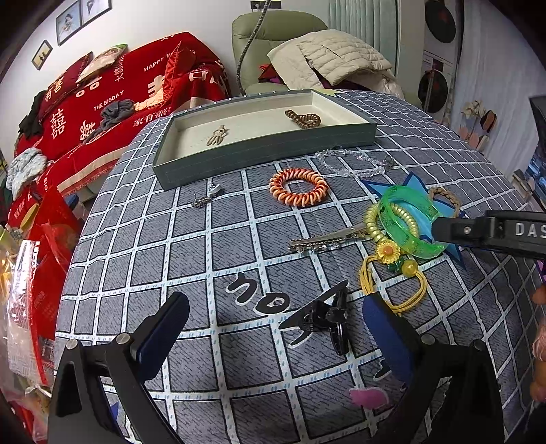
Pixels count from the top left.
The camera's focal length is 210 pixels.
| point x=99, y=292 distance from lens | 141 millimeters |
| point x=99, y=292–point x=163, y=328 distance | 132 millimeters |
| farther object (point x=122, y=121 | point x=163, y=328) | point x=122, y=121 |
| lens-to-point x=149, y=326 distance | 71 millimeters |
